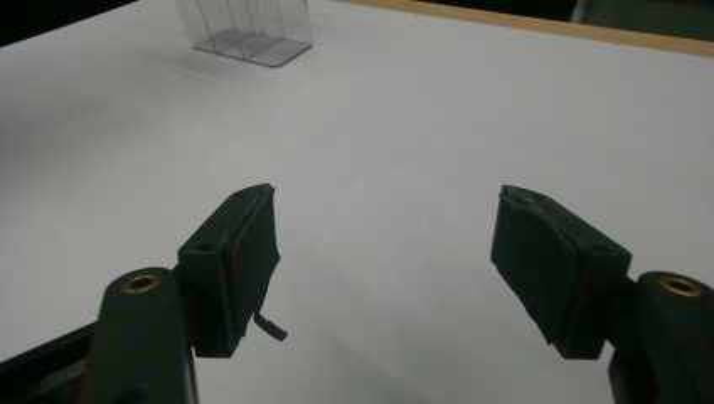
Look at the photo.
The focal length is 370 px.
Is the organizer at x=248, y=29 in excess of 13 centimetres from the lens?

Yes

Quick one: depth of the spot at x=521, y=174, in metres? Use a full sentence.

The spot at x=521, y=174 lies at roughly 0.213 metres from the camera.

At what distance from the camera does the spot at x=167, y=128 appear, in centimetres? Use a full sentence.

From the lens, the spot at x=167, y=128 is about 28.0 centimetres away.

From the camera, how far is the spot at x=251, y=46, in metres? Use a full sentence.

The distance from the camera to the spot at x=251, y=46 is 0.336 metres.

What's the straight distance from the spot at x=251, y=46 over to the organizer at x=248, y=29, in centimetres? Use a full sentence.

The distance separating the spot at x=251, y=46 and the organizer at x=248, y=29 is roughly 1.6 centimetres.

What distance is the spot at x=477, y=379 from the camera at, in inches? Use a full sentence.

The distance from the camera to the spot at x=477, y=379 is 5.4 inches.

